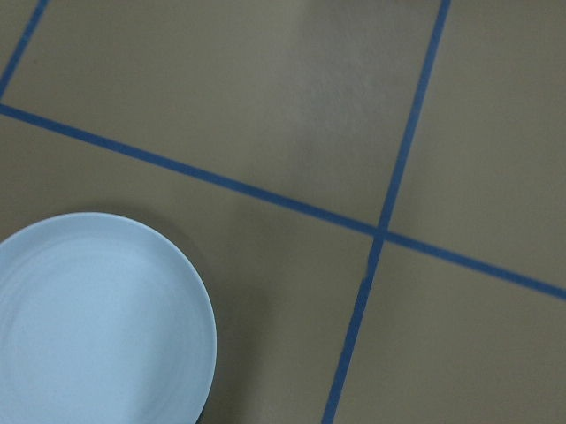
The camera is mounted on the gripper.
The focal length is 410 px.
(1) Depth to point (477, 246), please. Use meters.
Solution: Roughly 0.395 meters
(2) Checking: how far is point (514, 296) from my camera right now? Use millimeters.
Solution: Roughly 387 millimeters
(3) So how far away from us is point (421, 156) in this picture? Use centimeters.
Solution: Roughly 40.7 centimeters
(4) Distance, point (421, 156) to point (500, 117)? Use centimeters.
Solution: Roughly 9.6 centimeters
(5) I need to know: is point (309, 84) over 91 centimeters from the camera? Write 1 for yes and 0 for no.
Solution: 0
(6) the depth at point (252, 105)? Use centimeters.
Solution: Roughly 40.9 centimeters
